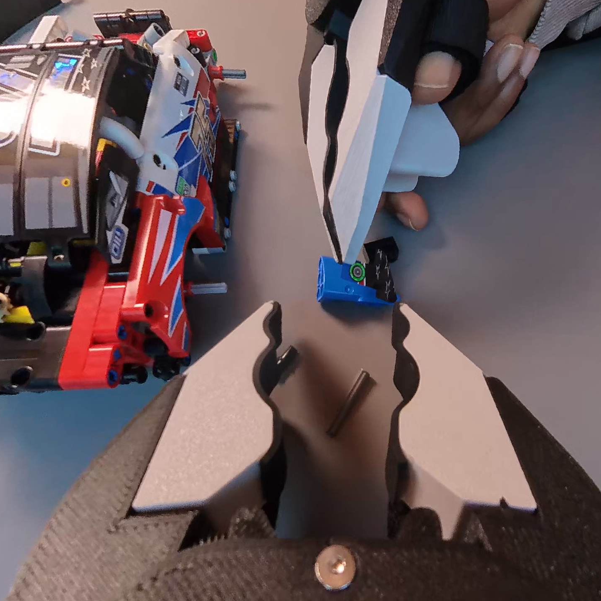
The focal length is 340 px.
Give me the depth of the surface at (189, 33). (Unit: centimetres) About 23 centimeters
Give me the depth of the surface at (460, 219). (Unit: centimetres) About 18 centimeters
Give me the depth of the surface at (284, 332). (Unit: centimetres) About 17 centimeters
Give me the depth of the surface at (94, 77). (Unit: centimetres) About 15 centimeters
Give me the depth of the surface at (291, 398). (Unit: centimetres) About 15 centimeters
Give me the depth of the surface at (263, 88). (Unit: centimetres) About 25 centimeters
